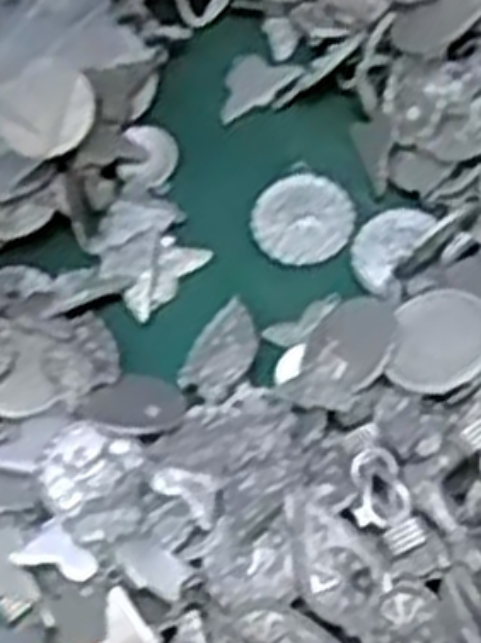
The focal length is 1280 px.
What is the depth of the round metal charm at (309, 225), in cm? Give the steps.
Opposite edges: (249, 219), (356, 219)
True span ~ 4.1 cm
Span in pixels = 356 - 249 = 107 px
Distance = focal length * true span / span in pixels = 1280 * 4.1 / 107 = 49.0 cm
